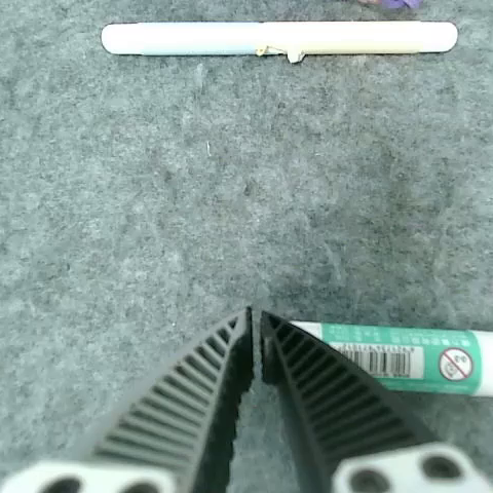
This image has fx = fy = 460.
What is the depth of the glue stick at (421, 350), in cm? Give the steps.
True size ≈ 1.8 cm
Edge pixels: (419, 390), (423, 329)
Size in the image = √((423 - 419)² + (390 - 329)²) = 61 px
Distance = focal length · true size / size in the image = 460 · 1.8 / 61 = 13.6 cm
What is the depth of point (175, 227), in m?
0.165
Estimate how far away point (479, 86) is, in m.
0.189
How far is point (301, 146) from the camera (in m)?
0.177
